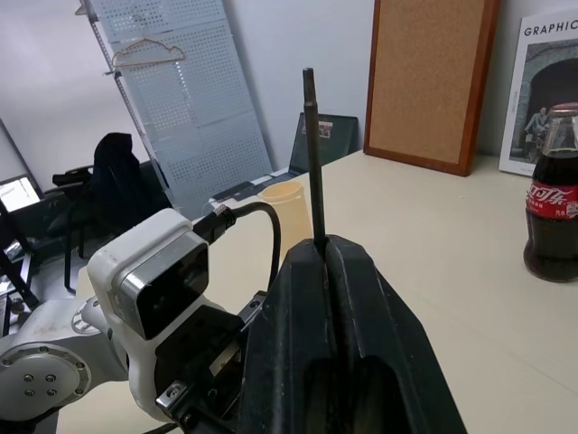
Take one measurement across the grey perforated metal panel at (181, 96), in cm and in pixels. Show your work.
Real size ~ 44.4 cm
Opposite edges: (135, 111), (244, 77)
Size in the image = sqrt((244 - 135)**2 + (111 - 77)**2) = 114 px
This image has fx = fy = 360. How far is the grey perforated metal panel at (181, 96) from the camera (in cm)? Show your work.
Distance from the camera = focal length * real size / size in the image = 360 * 44.4 / 114 = 140.2 cm
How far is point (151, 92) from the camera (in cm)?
133.7
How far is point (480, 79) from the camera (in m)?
0.565
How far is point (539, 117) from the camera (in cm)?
53.0
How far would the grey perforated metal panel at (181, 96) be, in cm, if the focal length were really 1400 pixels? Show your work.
Distance from the camera = focal length * real size / size in the image = 1400 * 44.4 / 114 = 545.3 cm
